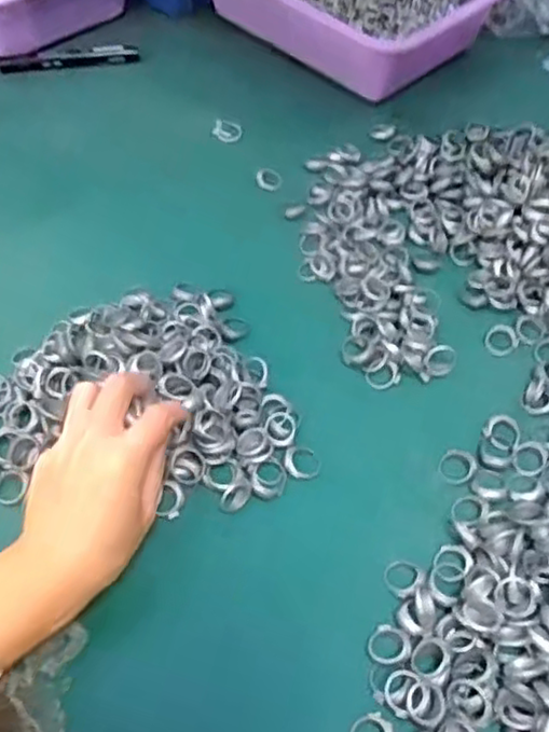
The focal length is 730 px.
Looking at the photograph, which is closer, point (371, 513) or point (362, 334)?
point (371, 513)

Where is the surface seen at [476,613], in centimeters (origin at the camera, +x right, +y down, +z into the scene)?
(11.2, 13.8, 40.3)

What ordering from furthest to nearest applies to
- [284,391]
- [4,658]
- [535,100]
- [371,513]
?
1. [535,100]
2. [284,391]
3. [371,513]
4. [4,658]

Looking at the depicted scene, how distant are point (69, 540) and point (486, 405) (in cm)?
28.8

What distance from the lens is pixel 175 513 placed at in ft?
1.471

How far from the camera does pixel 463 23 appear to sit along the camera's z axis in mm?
742

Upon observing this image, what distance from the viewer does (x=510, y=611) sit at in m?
0.403

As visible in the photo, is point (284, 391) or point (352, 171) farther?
point (352, 171)

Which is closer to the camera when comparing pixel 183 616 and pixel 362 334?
pixel 183 616

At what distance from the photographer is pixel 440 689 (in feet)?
1.242

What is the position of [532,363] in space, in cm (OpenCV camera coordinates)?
(18.5, -0.1, 52.6)

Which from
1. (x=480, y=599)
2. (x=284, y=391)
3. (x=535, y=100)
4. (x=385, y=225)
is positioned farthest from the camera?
(x=535, y=100)

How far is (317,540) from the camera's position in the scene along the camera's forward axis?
17.40 inches

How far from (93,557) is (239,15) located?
2.117 ft

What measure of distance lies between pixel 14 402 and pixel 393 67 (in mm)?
485

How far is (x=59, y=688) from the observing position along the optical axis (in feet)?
1.262

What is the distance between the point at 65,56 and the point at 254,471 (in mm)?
556

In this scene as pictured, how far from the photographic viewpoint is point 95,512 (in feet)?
1.255

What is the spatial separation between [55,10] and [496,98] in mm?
493

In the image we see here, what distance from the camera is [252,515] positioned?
451 mm

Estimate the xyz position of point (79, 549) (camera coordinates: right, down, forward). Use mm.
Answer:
(-102, 96, 378)

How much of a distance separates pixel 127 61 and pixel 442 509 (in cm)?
59.8

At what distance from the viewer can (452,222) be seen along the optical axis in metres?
0.622
